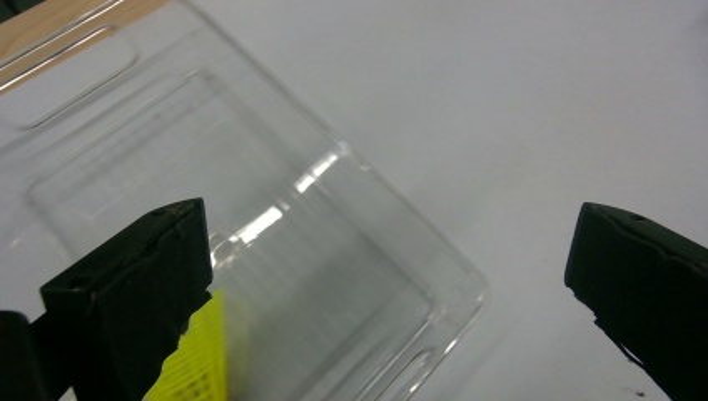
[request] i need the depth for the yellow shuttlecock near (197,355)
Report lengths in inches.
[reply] 8.3
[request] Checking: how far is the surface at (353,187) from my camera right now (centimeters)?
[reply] 25.1
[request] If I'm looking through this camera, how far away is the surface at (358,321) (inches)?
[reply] 8.7
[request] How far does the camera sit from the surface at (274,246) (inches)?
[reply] 9.3
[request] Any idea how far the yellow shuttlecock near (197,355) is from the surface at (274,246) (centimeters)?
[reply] 7.7
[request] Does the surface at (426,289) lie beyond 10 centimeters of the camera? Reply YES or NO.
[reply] YES.
